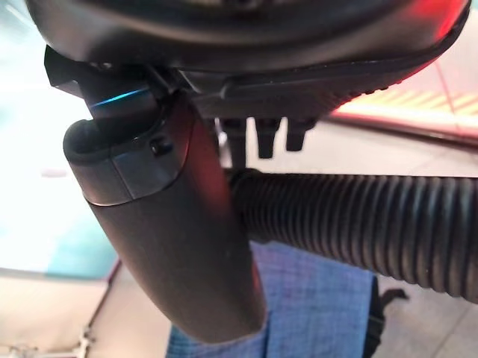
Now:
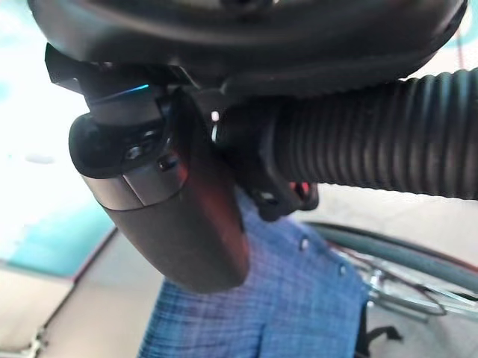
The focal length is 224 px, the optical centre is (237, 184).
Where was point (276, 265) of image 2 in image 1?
[269, 266]
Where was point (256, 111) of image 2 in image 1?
moved
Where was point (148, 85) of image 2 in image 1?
on the gripper
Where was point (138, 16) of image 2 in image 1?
on the gripper
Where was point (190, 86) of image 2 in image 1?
on the gripper
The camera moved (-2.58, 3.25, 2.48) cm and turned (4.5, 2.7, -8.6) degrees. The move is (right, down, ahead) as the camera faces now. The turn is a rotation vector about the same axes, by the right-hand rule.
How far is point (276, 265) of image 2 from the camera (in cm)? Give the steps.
In image 1: (269, 266)
Lens distortion: small
Corrected for the turn = (269, 266) rotated by (-4.5, -2.7, 8.6) degrees = (245, 289)
Shift in x = 245 - 276 = -31 px
Pixels from centre = 245 - 237 = 8 px
Depth = (focal length * move right - pixels from centre * move ahead) / shift = (224 * (-2.58) - 8 * 2.48) / (-31) = (-577.92 - 19.84) / (-31) = -597.76 / (-31) = 19.3 cm
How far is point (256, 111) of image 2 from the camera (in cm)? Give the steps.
In image 1: it moved, so can't triangulate
Depth by eye ≈ 6.9 cm
